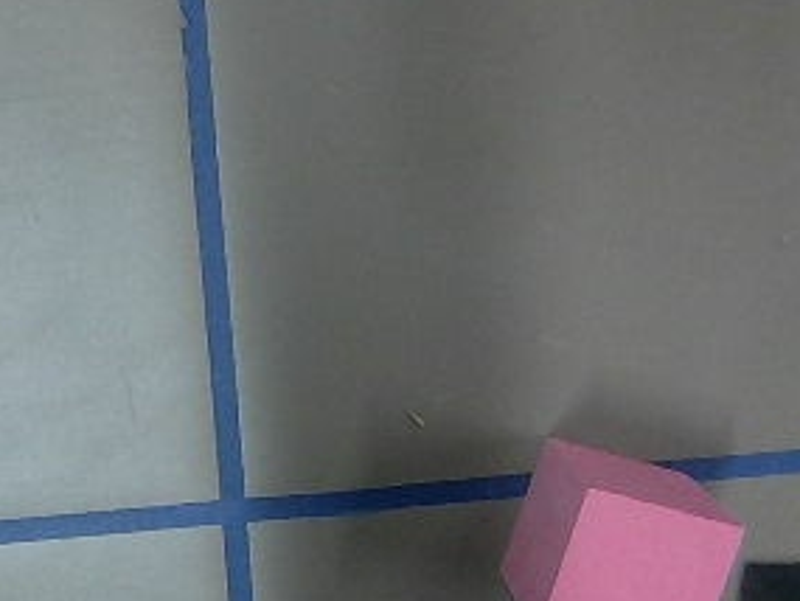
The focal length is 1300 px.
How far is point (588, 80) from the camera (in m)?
0.496
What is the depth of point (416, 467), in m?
0.518
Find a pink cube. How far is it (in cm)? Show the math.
Position in the image: (618, 563)
Endpoints: (516, 524), (721, 593)
Apparent span = sqrt((721 - 516)^2 + (593 - 524)^2) = 216 px
Physical span: about 7.9 cm
Distance from the camera = focal length * physical span / apparent span = 1300 * 7.9 / 216 = 47.5 cm
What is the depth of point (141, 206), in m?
0.503
